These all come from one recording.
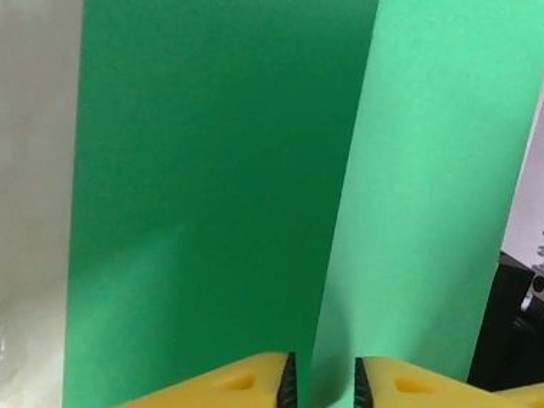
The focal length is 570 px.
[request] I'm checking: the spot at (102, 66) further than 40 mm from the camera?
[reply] Yes
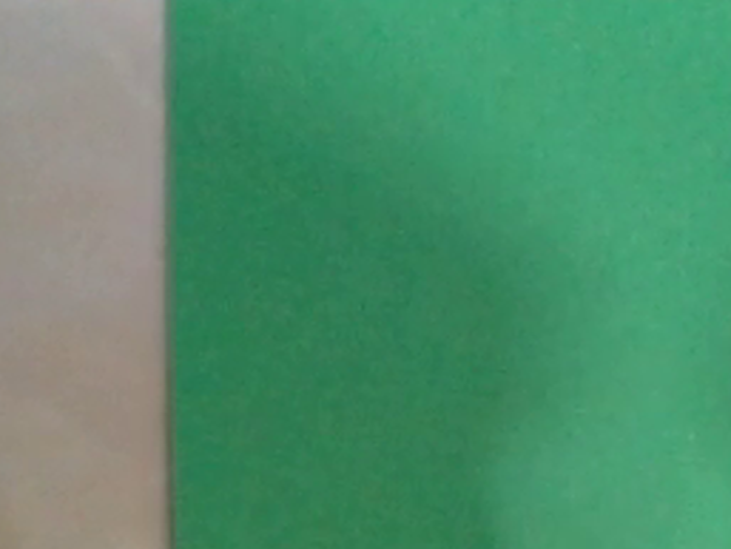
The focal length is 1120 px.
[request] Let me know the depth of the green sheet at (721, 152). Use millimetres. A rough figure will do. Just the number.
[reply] 81
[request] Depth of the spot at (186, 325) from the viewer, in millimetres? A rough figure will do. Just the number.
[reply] 64
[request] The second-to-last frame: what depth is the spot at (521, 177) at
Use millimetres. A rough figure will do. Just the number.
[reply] 658
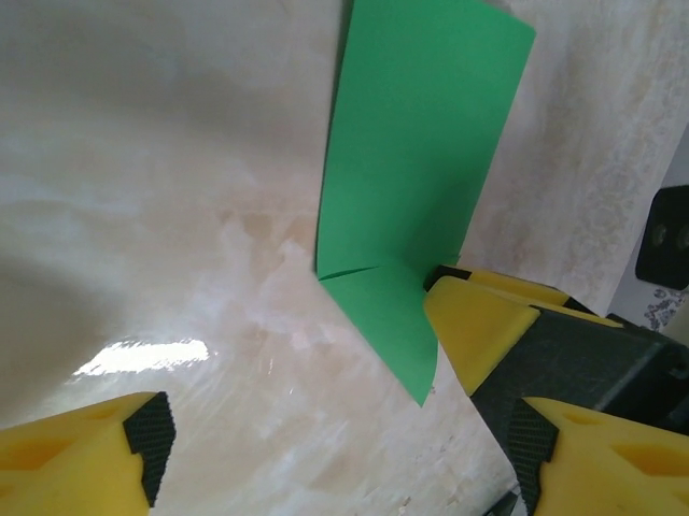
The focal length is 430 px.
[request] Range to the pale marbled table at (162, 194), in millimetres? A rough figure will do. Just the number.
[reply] 99
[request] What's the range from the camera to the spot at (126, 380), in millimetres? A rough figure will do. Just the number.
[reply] 108
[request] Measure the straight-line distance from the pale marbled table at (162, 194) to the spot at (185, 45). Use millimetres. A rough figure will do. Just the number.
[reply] 33
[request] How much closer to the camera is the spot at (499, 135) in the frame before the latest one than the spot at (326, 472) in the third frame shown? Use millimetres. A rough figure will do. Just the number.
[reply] 123
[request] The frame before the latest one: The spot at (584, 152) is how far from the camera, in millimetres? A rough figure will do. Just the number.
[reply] 76
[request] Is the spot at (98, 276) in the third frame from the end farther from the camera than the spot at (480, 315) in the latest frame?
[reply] No
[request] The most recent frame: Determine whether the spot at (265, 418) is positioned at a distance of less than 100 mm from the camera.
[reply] No
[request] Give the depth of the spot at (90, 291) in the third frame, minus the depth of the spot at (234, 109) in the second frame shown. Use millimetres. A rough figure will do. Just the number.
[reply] 33
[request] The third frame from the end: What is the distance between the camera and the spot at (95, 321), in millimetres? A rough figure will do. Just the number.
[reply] 106
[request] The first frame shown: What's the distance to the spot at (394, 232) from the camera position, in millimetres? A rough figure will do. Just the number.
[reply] 102
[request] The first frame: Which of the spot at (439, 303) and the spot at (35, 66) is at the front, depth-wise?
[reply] spot at (35, 66)
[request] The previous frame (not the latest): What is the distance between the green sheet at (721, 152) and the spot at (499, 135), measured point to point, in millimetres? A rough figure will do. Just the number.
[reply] 20
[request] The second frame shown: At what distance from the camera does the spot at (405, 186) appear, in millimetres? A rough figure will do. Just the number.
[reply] 69
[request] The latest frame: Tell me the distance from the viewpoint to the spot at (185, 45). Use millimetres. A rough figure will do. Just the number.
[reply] 92
